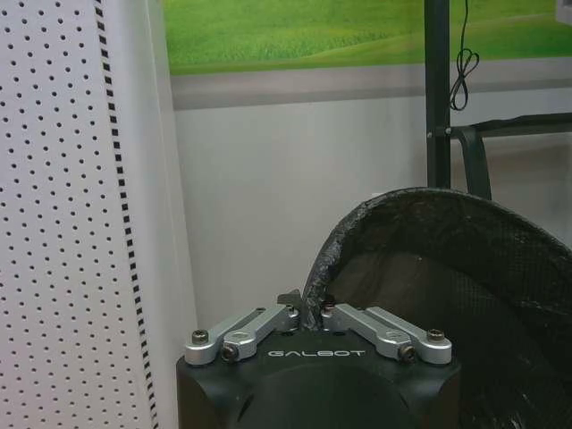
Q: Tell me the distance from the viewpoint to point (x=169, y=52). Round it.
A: 0.83 meters
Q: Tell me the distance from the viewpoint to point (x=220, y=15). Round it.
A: 0.84 meters
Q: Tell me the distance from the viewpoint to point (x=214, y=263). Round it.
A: 0.92 meters
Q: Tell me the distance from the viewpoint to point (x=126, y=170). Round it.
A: 0.38 meters
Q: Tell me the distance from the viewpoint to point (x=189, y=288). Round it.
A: 0.61 meters
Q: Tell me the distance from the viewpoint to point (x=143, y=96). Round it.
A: 0.39 meters
